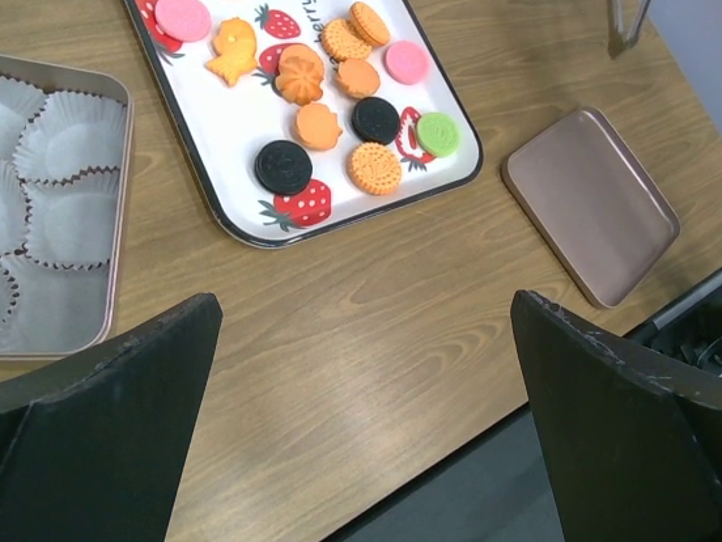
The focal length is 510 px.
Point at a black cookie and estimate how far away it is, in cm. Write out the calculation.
Location: (281, 164)
Edges: (257, 155), (307, 180)
Apparent size = √((307 - 257)² + (180 - 155)²) = 56 px
Real size ≈ 4.4 cm
Depth = focal length × real size / apparent size = 510 × 4.4 / 56 = 40.1 cm
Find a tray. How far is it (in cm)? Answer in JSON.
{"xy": [224, 125], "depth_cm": 41.4}
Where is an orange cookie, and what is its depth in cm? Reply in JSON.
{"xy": [374, 170], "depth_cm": 44.2}
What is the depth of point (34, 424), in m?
0.070
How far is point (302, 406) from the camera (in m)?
0.373
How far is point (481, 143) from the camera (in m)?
0.497
